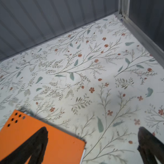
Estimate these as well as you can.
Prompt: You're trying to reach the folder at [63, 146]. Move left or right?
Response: left

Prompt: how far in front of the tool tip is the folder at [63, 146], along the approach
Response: 0.066 metres

